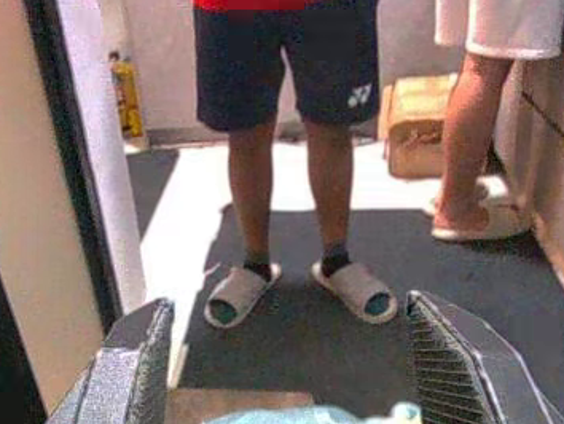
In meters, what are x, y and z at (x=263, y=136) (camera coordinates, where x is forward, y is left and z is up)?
(1.356, 0.041, 0.154)

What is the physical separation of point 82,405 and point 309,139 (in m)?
1.332

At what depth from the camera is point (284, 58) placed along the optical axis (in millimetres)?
1305

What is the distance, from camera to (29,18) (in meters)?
0.918

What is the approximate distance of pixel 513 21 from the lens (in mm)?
1498

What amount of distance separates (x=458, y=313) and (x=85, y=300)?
107.0 centimetres

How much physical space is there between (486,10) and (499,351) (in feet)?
5.009

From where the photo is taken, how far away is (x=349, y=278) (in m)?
1.478

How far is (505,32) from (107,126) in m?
0.909

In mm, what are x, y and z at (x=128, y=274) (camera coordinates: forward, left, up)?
(1276, 310, -128)

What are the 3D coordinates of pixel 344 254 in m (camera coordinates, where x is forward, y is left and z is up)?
(1.518, -0.140, -0.100)

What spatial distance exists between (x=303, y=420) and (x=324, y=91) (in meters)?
1.007

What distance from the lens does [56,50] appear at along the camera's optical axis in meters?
0.962

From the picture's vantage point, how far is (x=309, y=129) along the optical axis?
4.523 feet

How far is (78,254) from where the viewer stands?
1069 mm

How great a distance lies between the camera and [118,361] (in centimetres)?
8.5

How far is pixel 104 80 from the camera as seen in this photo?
1160 millimetres
